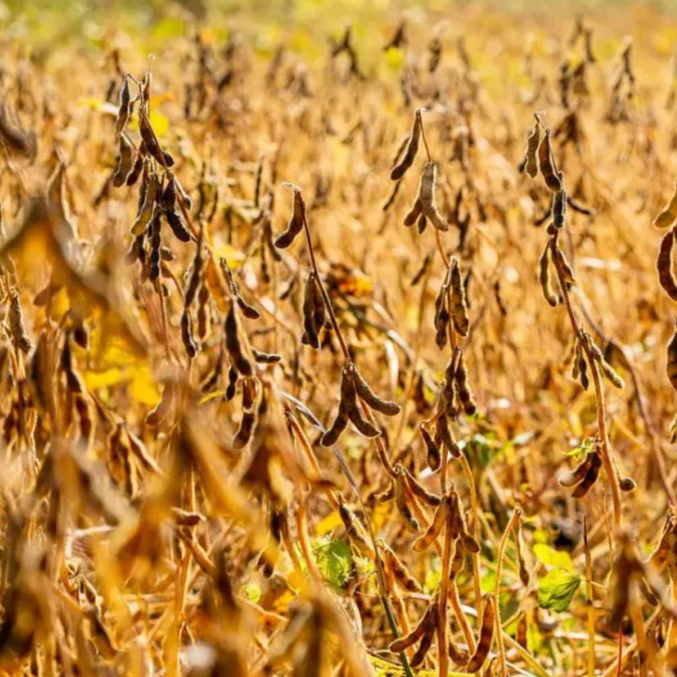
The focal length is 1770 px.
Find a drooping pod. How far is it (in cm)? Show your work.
Location: (409, 149)
Edge pixels: (397, 179), (421, 109)
Size in pixels = sqrt((421 - 397)^2 + (179 - 109)^2) = 74 px
True size: about 4.1 cm
Distance from the camera = focal length * true size / size in pixels = 1770 * 4.1 / 74 = 98.1 cm
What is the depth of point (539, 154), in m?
0.924
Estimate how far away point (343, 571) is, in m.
0.979
